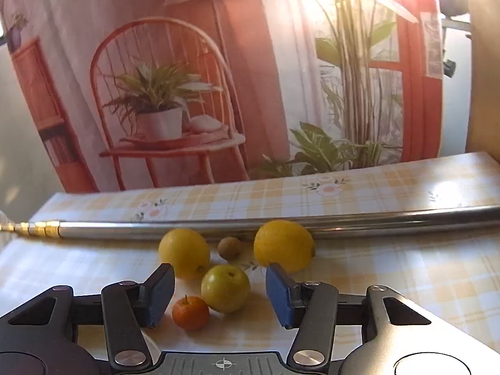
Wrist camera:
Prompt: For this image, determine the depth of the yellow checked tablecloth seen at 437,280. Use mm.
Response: 244

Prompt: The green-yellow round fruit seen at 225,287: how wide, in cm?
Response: 4.7

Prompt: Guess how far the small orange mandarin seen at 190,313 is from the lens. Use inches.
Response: 10.7

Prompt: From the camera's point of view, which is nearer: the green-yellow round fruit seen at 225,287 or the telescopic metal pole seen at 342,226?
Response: green-yellow round fruit

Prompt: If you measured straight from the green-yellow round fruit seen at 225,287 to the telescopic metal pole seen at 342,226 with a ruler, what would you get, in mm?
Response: 150

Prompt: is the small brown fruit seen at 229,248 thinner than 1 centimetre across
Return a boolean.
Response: false

